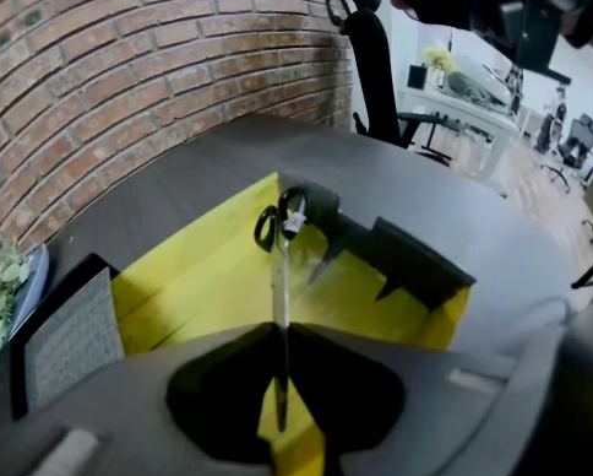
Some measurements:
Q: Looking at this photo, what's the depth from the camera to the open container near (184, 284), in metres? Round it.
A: I'd estimate 0.16 m.
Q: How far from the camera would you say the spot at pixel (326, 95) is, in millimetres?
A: 701 mm from the camera.
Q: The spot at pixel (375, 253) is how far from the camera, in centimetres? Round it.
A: 15 cm or so.
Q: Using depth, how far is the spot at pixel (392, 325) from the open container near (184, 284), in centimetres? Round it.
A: 19 cm or so.
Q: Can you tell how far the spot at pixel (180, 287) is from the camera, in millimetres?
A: 155 mm, roughly.
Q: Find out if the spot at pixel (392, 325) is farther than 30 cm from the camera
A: No
